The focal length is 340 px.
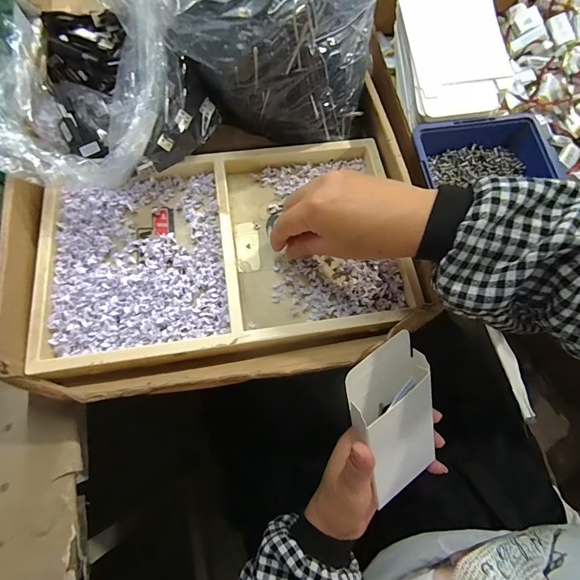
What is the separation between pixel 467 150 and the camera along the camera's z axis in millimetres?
333

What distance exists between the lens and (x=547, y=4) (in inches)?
15.78

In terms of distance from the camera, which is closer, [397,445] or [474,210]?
[474,210]

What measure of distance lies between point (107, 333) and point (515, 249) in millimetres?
303

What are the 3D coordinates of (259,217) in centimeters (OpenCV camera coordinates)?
(-3.0, -7.2, 34.1)

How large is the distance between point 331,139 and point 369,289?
0.163 m

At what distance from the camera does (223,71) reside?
290 millimetres

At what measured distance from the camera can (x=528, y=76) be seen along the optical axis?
36.7 cm

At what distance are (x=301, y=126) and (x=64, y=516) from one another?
15.26 inches

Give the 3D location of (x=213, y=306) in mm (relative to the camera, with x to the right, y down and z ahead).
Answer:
(-66, 14, 299)

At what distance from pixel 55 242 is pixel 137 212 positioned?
0.074m

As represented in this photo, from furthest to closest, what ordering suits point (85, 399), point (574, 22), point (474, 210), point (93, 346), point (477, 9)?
1. point (574, 22)
2. point (477, 9)
3. point (93, 346)
4. point (85, 399)
5. point (474, 210)

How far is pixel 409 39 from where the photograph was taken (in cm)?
34.2

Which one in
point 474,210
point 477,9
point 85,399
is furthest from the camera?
point 477,9

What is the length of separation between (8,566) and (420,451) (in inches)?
12.72

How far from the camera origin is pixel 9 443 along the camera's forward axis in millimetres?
272

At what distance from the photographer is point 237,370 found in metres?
0.273

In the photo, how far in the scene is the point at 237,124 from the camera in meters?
0.374

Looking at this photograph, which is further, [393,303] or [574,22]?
[574,22]

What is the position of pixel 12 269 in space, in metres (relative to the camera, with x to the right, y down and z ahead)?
(-0.217, -0.016, 0.268)

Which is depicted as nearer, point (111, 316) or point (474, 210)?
point (474, 210)

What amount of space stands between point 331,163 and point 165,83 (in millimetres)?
174

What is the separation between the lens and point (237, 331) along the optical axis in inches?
11.07
